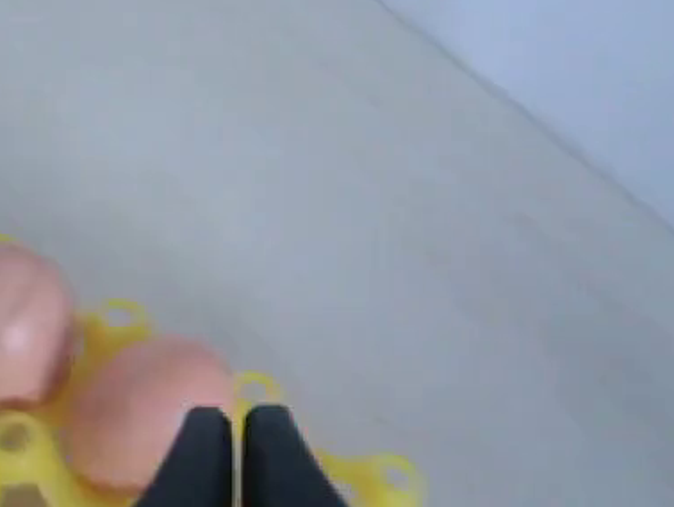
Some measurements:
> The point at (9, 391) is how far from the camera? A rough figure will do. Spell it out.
Nine inches.
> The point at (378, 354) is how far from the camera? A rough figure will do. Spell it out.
Fourteen inches.
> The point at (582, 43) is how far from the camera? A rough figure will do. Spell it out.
Sixteen inches.
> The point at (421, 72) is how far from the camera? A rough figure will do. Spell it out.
Eighteen inches.
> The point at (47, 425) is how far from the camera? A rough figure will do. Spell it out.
Ten inches.
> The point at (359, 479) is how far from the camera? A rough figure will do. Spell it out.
Twelve inches.
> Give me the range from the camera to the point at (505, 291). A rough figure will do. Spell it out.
Fifteen inches.
